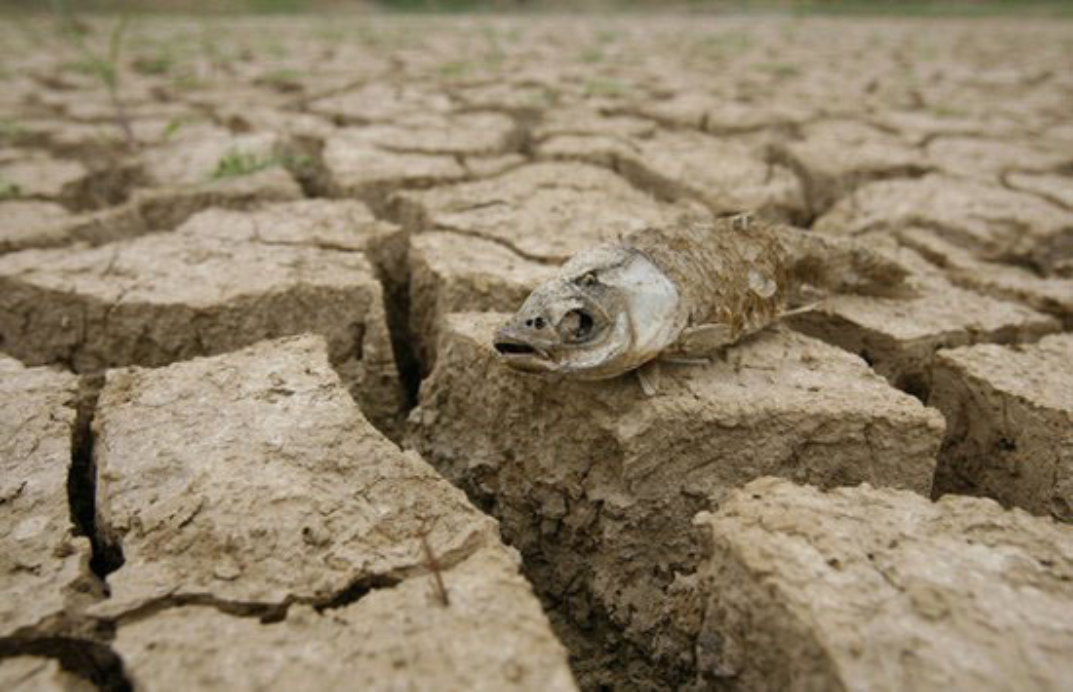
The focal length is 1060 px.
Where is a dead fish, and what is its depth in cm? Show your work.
Position in the image: (677, 293)
Edges: (494, 344), (900, 266)
Apparent size = √((900 − 494)² + (344 − 266)²) = 413 px
Actual size ≈ 13.0 cm
Distance from the camera = focal length × actual size ÷ apparent size = 1060 × 13.0 ÷ 413 = 33.4 cm
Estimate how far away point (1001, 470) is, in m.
0.370
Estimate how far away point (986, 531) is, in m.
0.294
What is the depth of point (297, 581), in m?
0.289
